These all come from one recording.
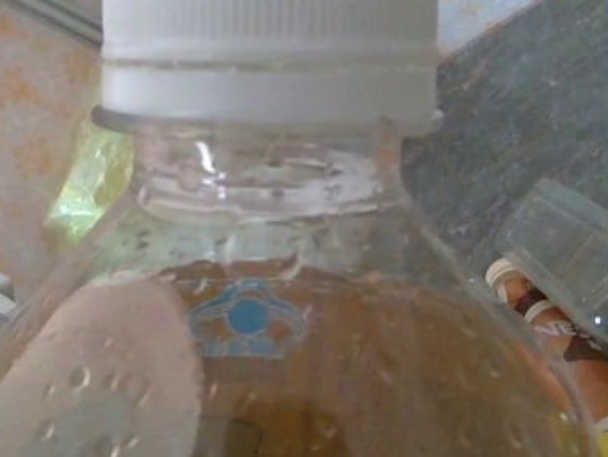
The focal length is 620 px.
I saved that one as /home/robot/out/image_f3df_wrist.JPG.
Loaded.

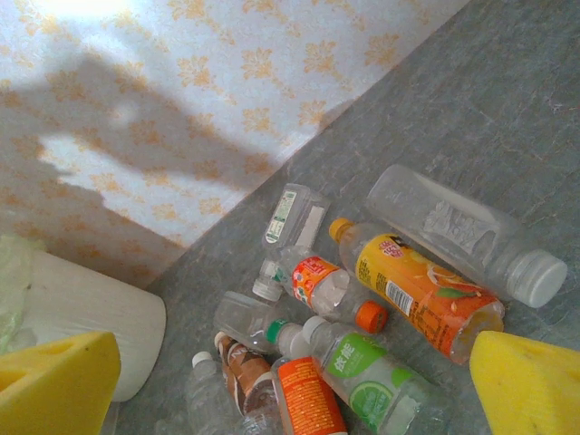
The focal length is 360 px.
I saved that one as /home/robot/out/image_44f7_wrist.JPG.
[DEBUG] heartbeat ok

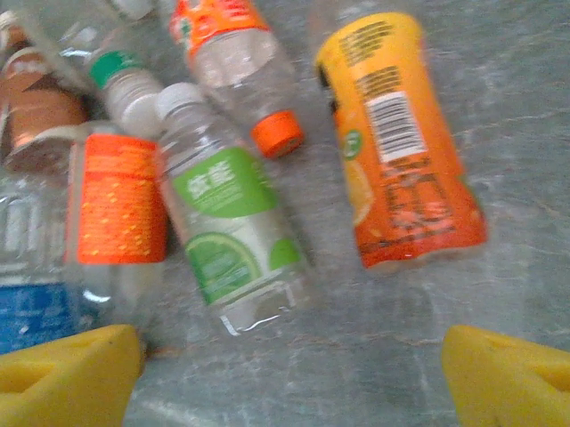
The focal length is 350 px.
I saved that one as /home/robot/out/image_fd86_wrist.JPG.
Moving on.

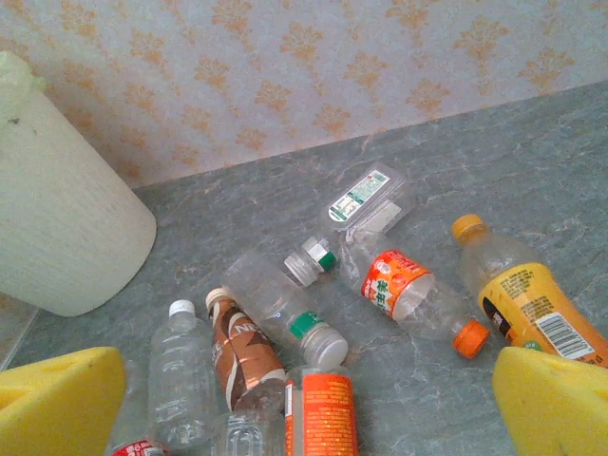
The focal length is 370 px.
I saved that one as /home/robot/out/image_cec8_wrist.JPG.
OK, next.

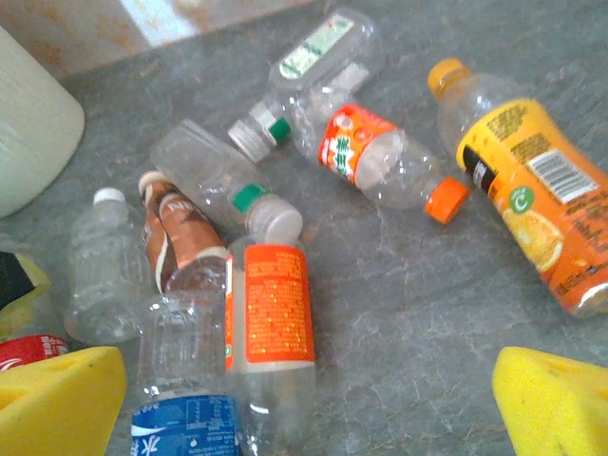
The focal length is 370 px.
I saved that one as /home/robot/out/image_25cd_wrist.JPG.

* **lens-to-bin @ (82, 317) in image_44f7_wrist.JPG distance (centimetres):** 56.9
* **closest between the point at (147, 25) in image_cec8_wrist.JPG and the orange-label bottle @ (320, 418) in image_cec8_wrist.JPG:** orange-label bottle @ (320, 418) in image_cec8_wrist.JPG
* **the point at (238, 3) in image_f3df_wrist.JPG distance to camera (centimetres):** 6.5
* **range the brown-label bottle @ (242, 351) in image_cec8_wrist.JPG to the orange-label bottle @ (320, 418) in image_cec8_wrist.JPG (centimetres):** 9.9
